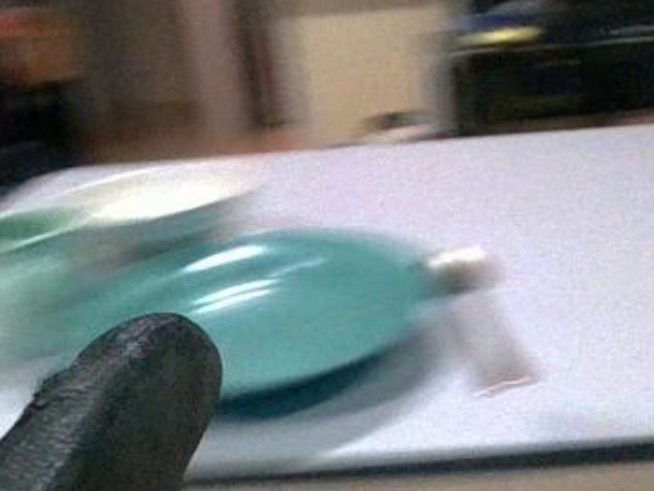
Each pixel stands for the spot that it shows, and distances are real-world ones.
| Euclidean distance the spot at (522, 386) to the spot at (202, 175) | 37.2 cm |
| Euclidean distance the spot at (137, 306) to the spot at (106, 433) | 40.8 cm |
| Euclidean distance the spot at (485, 295) to the spot at (327, 450) | 18.5 cm |
| the spot at (376, 471) depth from viewpoint | 34.2 cm |
